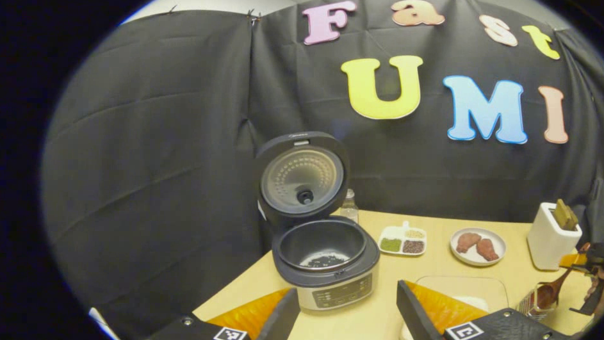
* **the spot at <290, 205> depth from viewpoint:** 54.1 centimetres
* **range to the spot at <291, 64>:** 91.6 centimetres
* **the spot at <401, 260> camera range:** 50.1 centimetres
* **farther object (the spot at <188, 181> | the spot at <438, 310>):** the spot at <188, 181>
* **lens-to-spot at <271, 75> distance:** 96.2 centimetres
